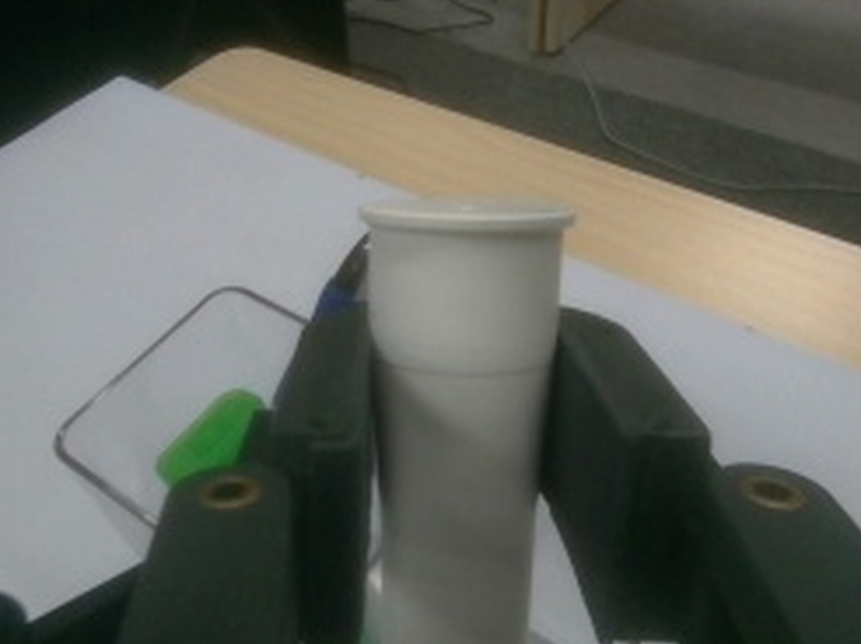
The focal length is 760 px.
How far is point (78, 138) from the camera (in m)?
0.44
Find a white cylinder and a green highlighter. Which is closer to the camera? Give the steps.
White cylinder: pixel (467, 253), depth ≈ 7.1 cm
Green highlighter: pixel (204, 446), depth ≈ 14.7 cm
Depths: 7.1 < 14.7
Closer to the camera: white cylinder
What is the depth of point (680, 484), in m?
0.07
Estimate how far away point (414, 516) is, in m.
0.08
